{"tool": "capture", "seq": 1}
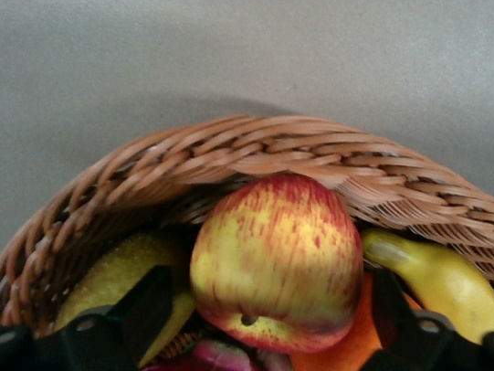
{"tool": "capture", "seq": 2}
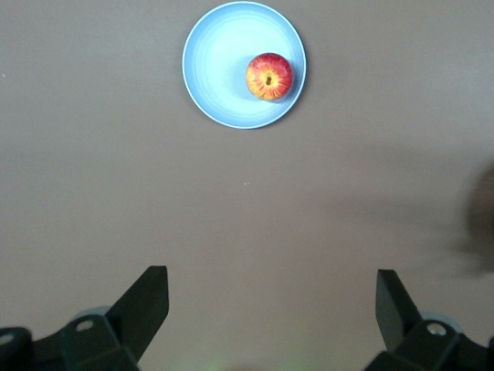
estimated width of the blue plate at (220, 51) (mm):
201
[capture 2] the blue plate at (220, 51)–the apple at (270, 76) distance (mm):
116
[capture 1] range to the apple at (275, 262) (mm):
117
